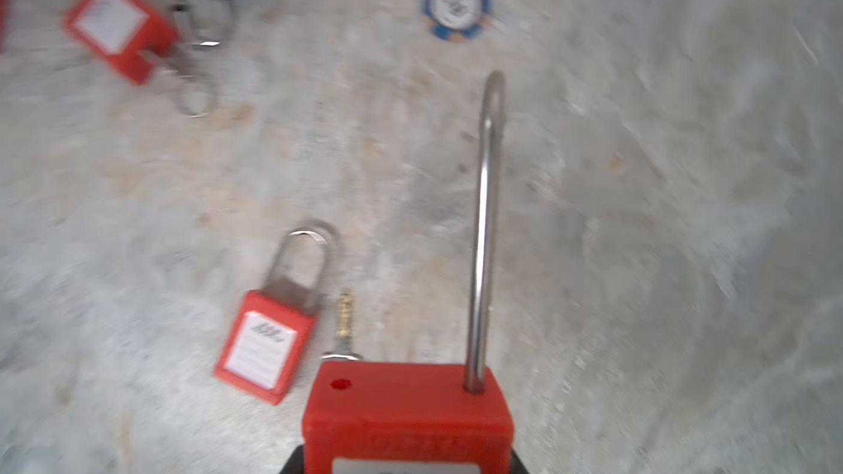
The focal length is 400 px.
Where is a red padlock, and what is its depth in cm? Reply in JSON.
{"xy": [274, 321], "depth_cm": 21.0}
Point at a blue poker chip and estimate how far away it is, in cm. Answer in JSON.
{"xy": [457, 0], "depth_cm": 24.0}
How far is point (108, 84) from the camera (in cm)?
24.5
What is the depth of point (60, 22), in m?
0.249
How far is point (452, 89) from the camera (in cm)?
23.7
